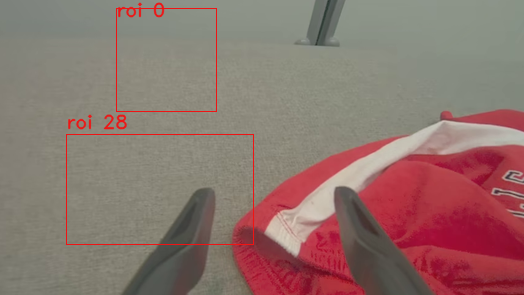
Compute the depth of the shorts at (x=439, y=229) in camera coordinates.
The shorts at (x=439, y=229) is at a depth of 15.8 cm.
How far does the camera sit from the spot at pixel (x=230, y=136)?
In this image, the depth of the spot at pixel (x=230, y=136) is roughly 24.2 cm.
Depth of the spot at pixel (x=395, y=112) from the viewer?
The spot at pixel (x=395, y=112) is at a depth of 29.8 cm.
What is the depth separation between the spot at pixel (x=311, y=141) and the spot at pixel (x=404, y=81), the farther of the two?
The spot at pixel (x=404, y=81) sits deeper in the scene than the spot at pixel (x=311, y=141), by 10.5 cm.
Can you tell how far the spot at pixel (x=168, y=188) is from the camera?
The depth of the spot at pixel (x=168, y=188) is 20.0 cm.
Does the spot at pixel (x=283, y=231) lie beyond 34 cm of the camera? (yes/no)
No
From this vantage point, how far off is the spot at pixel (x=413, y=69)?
The spot at pixel (x=413, y=69) sits 38.7 cm from the camera.
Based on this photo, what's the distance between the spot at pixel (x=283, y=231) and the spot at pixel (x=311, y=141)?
The estimated distance from the spot at pixel (x=311, y=141) to the spot at pixel (x=283, y=231) is 10.8 cm.
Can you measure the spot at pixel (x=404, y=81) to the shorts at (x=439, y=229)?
A straight line from the spot at pixel (x=404, y=81) to the shorts at (x=439, y=229) would be 24.3 cm long.
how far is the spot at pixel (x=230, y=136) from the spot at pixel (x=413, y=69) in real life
The real-world distance between the spot at pixel (x=413, y=69) and the spot at pixel (x=230, y=136) is approximately 28.3 cm.
